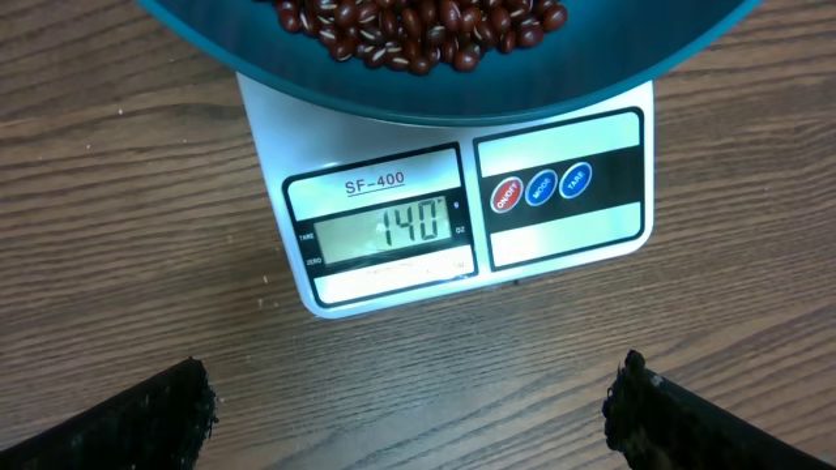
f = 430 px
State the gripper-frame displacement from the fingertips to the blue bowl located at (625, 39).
It needs 5.1 cm to the right, 7.0 cm up and 4.4 cm forward.
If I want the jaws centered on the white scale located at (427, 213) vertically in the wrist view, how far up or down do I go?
About 0.5 cm up.
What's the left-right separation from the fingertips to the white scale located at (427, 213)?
From here, 0.3 cm to the right.
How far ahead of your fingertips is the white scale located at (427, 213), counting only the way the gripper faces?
It's 8.7 cm.
